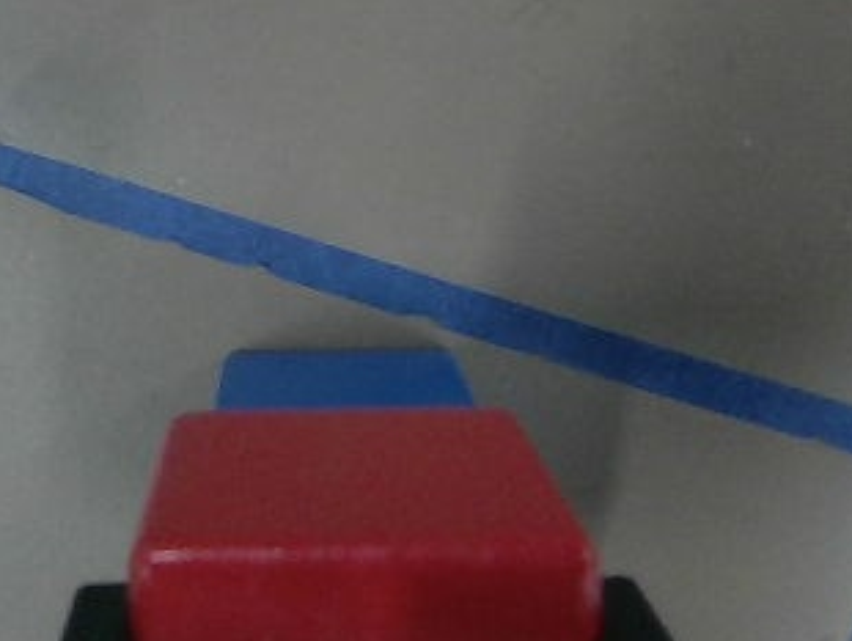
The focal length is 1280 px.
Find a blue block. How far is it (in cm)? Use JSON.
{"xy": [339, 381], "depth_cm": 24.8}
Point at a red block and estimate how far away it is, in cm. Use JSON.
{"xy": [364, 617], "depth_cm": 13.8}
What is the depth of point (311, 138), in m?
0.260
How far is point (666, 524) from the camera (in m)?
0.272
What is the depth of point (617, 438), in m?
0.269
